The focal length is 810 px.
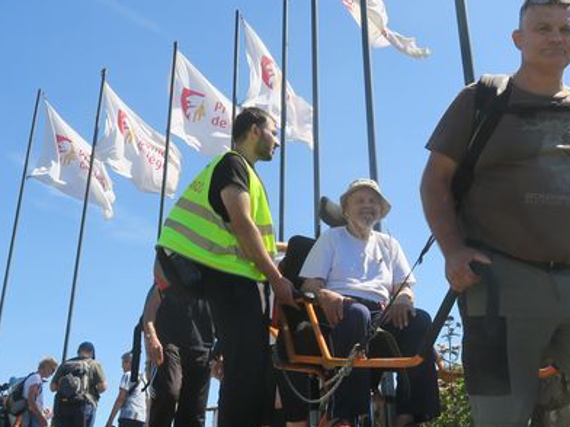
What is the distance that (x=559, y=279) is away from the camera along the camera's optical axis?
2.30 metres

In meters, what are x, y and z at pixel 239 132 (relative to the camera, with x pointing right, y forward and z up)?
(-0.23, 4.15, 0.41)

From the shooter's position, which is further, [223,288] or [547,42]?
[223,288]

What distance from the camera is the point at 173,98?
16.7 meters

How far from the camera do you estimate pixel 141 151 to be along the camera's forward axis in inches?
740

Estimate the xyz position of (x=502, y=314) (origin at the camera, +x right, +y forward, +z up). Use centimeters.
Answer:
(61, 224, -28)

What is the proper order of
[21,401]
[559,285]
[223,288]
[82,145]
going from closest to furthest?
1. [559,285]
2. [223,288]
3. [21,401]
4. [82,145]

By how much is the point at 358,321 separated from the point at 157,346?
1610 mm

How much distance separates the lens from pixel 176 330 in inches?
202

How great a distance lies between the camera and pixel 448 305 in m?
2.60

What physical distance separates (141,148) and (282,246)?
14.0 meters

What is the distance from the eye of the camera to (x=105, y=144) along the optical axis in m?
18.5

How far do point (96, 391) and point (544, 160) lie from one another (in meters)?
7.69

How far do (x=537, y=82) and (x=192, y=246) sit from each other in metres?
1.85

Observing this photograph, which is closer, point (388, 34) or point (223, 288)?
point (223, 288)

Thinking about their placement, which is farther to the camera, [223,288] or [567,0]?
[223,288]

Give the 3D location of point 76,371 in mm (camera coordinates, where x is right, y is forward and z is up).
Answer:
(-2199, 8872, -1663)

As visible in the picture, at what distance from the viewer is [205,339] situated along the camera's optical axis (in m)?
5.18

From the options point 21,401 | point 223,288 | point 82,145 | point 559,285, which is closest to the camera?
point 559,285

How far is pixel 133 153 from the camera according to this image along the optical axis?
1869 centimetres

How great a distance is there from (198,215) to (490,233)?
179 cm

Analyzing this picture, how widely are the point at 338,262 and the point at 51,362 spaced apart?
698 cm

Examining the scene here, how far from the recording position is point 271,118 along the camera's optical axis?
4.18 metres
